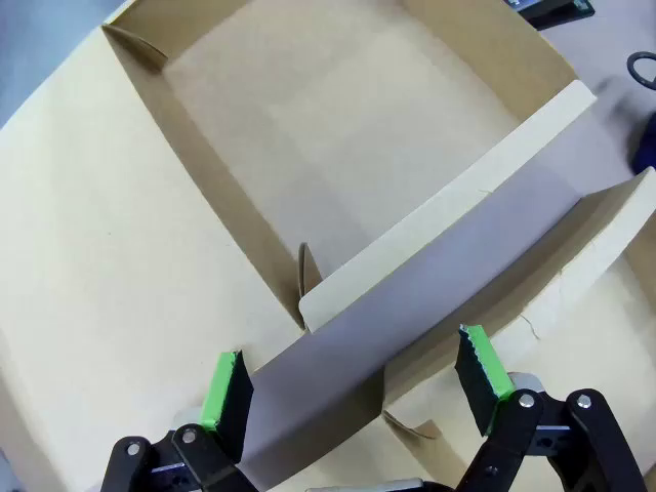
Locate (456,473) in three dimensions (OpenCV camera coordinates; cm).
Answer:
(8.0, 13.7, 19.2)

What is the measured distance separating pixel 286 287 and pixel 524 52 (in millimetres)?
191

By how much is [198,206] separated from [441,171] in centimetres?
15.6

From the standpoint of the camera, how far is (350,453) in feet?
0.490

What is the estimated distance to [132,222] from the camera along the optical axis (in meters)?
0.164

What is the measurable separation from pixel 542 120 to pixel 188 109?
0.794 feet

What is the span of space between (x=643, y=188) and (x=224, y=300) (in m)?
0.214

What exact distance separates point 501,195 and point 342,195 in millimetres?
109

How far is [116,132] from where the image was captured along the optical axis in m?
0.174

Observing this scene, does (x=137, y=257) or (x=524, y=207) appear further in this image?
(x=524, y=207)

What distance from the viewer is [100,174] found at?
16.9cm

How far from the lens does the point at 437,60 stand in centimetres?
23.9

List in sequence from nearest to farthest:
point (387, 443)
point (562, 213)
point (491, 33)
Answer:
point (387, 443) → point (491, 33) → point (562, 213)

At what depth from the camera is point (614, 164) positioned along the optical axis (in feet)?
0.725

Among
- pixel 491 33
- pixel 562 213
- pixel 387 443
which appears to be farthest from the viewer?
pixel 562 213

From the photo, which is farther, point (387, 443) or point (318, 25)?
point (318, 25)

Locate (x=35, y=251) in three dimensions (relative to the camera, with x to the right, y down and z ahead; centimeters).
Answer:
(-16.4, 0.0, 16.3)

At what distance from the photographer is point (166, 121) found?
0.194 m

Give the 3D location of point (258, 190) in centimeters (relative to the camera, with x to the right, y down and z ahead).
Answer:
(-4.7, -4.2, 24.8)

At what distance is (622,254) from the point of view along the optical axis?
21.3cm

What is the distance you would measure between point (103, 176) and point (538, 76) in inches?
9.87

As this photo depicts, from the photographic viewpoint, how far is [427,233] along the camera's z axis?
14.7cm
